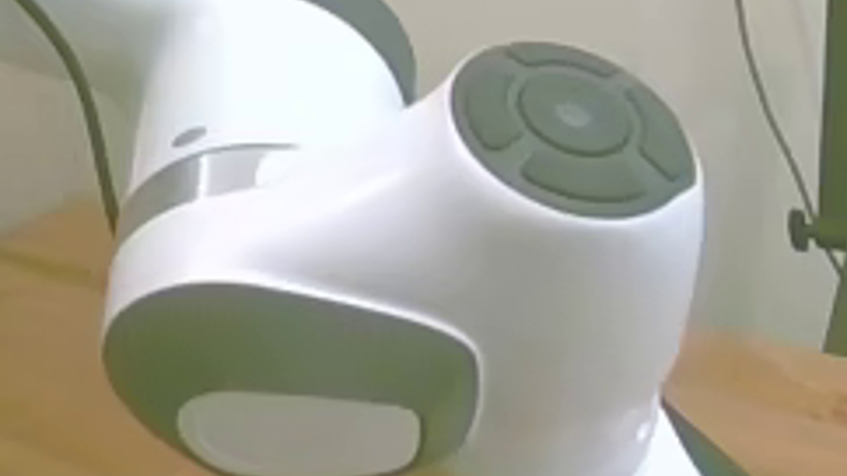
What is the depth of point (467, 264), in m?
0.37
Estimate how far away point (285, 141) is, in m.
0.41
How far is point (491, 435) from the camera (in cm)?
42.0
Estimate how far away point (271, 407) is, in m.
0.39
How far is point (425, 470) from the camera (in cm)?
45.6
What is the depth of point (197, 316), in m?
0.38
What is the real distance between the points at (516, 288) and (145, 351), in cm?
10.6
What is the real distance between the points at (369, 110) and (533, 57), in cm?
6.8
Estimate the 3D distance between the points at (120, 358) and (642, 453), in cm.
17.5
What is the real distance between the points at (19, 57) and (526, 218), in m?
0.19
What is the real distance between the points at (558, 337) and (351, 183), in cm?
7.1
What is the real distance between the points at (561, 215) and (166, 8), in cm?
16.3
